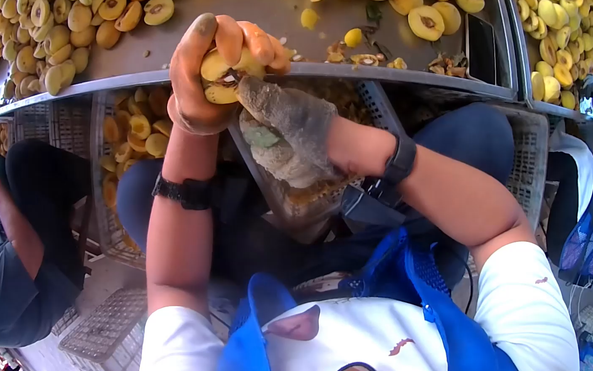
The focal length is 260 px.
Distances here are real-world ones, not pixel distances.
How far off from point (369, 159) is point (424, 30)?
0.321 m

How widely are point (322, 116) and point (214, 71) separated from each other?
11.0 centimetres

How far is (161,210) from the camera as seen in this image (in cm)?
28.5

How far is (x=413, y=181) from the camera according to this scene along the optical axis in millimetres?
254

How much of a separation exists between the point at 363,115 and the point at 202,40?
58.3 centimetres

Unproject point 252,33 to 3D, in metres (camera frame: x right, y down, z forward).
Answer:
(-0.040, -0.132, 0.195)

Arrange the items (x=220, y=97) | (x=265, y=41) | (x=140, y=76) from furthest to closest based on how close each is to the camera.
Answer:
(x=140, y=76) > (x=220, y=97) > (x=265, y=41)

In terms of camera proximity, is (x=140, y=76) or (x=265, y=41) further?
(x=140, y=76)

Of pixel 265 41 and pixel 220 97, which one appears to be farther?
pixel 220 97

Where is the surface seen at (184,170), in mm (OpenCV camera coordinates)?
(-130, -16, 278)

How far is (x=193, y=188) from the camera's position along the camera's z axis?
292 mm

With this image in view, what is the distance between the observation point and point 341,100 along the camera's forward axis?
25.51 inches

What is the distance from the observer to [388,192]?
249mm

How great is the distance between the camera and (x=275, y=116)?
0.743 ft

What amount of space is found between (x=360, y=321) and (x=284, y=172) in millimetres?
183

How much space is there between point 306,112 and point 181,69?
0.124 m

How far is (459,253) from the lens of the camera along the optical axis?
0.381 meters

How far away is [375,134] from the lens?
24.6cm

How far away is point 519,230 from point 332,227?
0.444 meters

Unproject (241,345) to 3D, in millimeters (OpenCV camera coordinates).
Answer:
(-59, 170, 229)

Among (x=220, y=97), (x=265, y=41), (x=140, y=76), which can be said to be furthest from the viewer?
(x=140, y=76)

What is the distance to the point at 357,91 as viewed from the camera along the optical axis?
0.675 m
